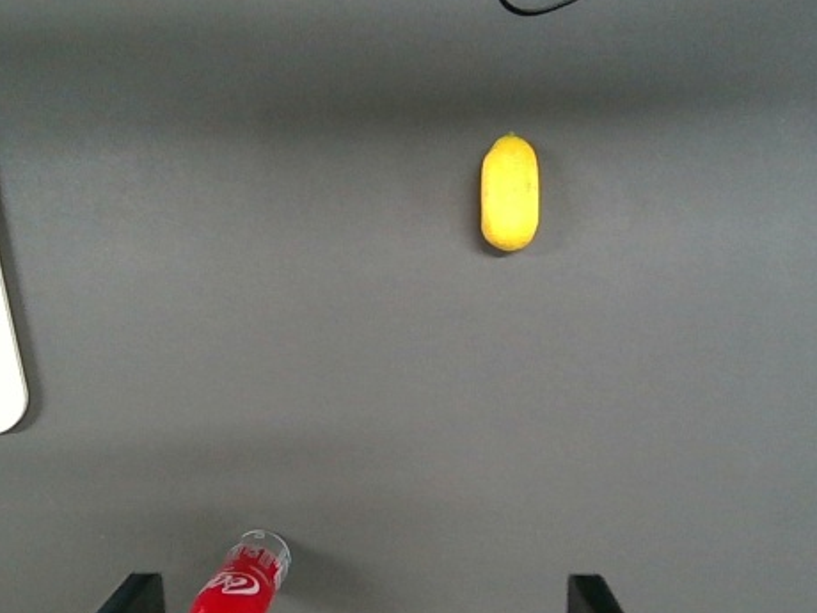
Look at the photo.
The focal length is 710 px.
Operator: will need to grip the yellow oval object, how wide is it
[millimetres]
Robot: 41 mm
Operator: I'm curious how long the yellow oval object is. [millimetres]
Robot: 87 mm
